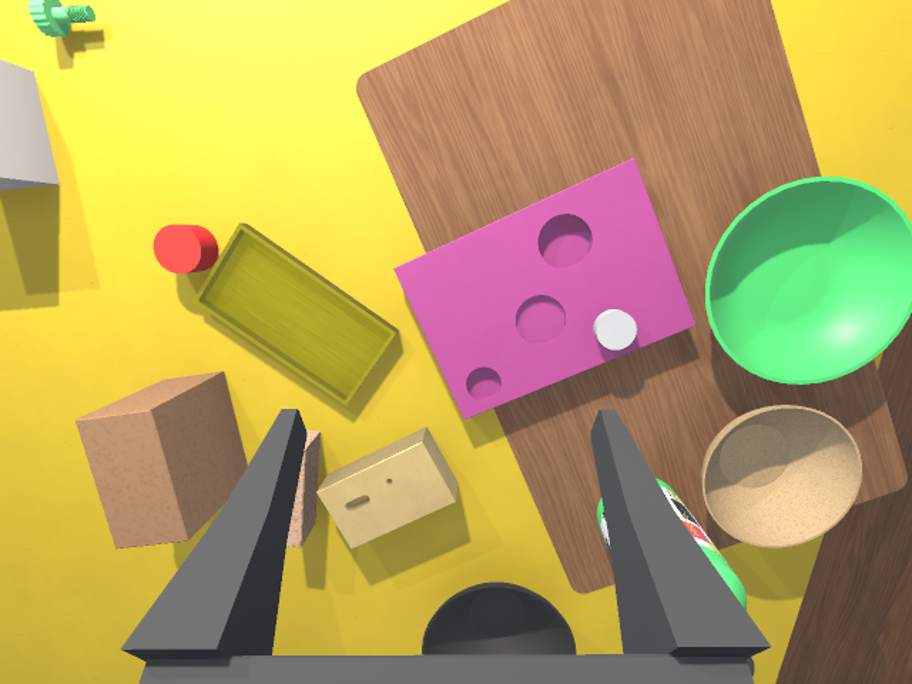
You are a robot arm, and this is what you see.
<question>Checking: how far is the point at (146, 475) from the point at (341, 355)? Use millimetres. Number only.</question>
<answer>150</answer>
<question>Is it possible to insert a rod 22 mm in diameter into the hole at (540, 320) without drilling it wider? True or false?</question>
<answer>true</answer>
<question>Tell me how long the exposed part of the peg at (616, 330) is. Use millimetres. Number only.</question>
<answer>10</answer>
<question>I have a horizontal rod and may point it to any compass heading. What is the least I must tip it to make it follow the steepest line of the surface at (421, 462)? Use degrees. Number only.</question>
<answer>0</answer>
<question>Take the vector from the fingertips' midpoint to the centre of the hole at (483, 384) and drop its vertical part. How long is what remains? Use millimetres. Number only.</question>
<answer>64</answer>
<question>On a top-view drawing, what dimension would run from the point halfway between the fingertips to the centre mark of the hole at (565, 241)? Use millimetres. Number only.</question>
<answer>76</answer>
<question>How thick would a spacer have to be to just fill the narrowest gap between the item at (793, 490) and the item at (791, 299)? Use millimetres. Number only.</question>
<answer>15</answer>
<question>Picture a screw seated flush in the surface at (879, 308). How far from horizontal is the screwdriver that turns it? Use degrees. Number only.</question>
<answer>37</answer>
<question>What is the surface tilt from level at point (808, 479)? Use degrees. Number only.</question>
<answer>48</answer>
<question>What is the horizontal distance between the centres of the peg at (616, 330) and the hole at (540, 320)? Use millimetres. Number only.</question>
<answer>52</answer>
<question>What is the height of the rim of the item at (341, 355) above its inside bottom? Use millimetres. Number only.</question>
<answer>10</answer>
